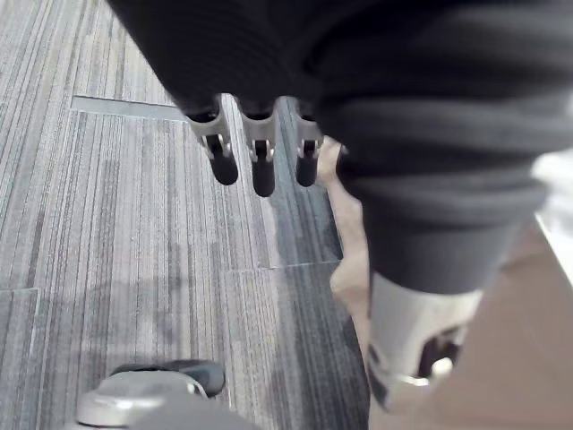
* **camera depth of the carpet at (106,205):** 21.2 inches
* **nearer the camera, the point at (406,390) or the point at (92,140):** the point at (406,390)
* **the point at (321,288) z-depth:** 24.3 inches
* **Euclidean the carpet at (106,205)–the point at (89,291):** 6.6 inches
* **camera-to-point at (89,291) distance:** 18.7 inches
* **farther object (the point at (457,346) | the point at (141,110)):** the point at (141,110)
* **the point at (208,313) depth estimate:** 20.7 inches
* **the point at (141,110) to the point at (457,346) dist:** 30.3 inches
